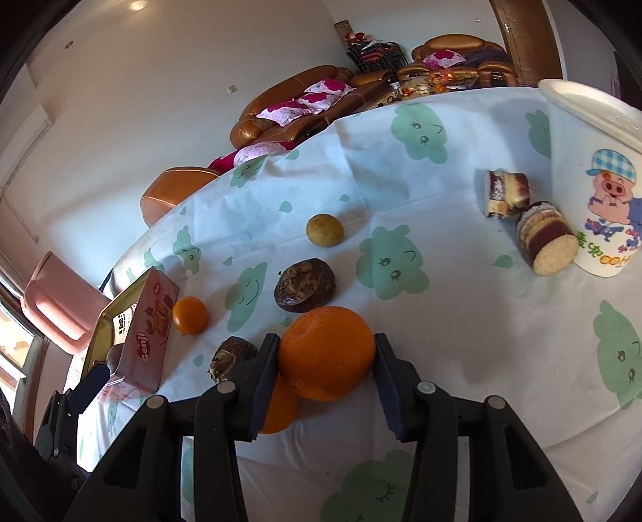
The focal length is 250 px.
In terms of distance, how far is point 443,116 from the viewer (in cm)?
15.5

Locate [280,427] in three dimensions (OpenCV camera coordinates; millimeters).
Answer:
(-23, 79, 110)

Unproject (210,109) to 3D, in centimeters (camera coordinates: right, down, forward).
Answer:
(-120.4, -178.2, 197.8)

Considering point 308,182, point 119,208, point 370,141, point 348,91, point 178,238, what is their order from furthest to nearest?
point 348,91, point 119,208, point 178,238, point 308,182, point 370,141

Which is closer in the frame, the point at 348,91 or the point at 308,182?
the point at 308,182

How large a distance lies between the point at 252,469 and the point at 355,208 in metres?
0.206

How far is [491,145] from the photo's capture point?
0.143m

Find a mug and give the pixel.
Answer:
[594,181]

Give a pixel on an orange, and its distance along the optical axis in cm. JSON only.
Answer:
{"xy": [327, 353], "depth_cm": 9.5}

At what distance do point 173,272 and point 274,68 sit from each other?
327.5cm

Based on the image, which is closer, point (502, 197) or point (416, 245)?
point (502, 197)

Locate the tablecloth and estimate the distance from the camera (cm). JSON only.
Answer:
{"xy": [441, 321], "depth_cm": 12.0}

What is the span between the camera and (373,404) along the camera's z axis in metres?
0.110

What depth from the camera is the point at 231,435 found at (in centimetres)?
5.6

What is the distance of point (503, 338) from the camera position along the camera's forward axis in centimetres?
9.7

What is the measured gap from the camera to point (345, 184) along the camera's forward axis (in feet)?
0.635

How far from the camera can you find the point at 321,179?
19.8 centimetres

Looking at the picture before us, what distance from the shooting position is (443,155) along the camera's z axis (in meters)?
0.163

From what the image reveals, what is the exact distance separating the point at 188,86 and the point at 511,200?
2.926 m

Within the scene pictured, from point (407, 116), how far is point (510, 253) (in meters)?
0.138
